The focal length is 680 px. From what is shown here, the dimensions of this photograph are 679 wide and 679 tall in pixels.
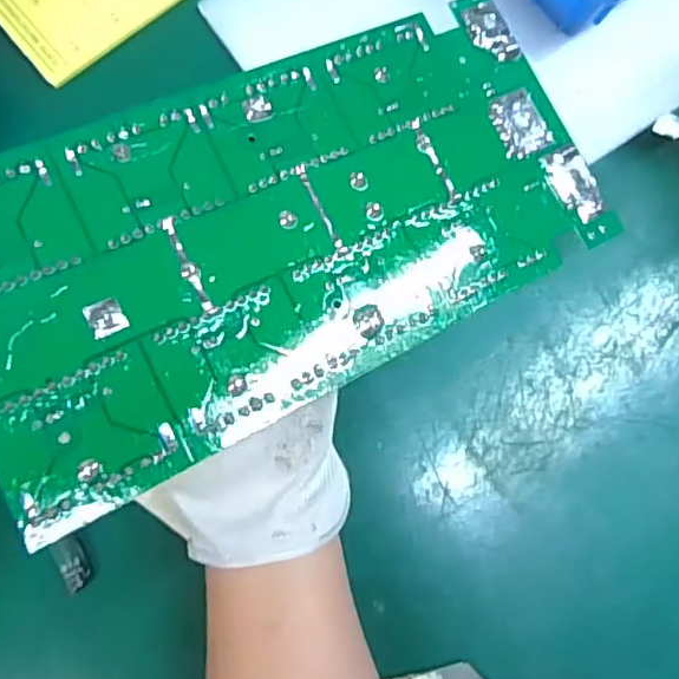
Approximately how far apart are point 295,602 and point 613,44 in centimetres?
38.4

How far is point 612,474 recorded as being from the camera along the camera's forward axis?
0.365 m

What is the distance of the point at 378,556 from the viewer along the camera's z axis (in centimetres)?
35.7

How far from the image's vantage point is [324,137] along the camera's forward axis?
0.954ft

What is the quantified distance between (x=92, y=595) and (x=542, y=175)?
0.301 meters

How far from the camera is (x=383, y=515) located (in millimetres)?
361

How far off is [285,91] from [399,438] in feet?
0.610

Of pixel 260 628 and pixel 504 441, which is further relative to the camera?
pixel 504 441

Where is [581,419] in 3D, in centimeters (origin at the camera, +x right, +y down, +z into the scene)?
(12.8, 4.1, 36.9)

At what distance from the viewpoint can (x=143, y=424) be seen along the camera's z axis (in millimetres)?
252

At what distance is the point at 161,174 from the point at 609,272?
0.251 meters

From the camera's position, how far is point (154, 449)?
253 mm

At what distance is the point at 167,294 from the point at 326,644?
16.2 centimetres

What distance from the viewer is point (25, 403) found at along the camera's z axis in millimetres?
241

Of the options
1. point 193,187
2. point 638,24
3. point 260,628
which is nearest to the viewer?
point 193,187

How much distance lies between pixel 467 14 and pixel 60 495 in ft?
0.912

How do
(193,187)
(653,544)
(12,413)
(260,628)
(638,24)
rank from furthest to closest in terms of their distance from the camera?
(638,24) > (653,544) > (260,628) > (193,187) > (12,413)

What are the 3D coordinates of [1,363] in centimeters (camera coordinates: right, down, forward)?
(-12.0, 0.8, 24.1)

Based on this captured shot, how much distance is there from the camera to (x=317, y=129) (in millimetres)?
290

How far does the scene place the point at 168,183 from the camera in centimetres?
26.9

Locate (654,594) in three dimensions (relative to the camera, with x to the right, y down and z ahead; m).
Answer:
(0.154, 0.123, 0.352)

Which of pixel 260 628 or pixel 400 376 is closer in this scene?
pixel 260 628

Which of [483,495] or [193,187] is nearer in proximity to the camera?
[193,187]
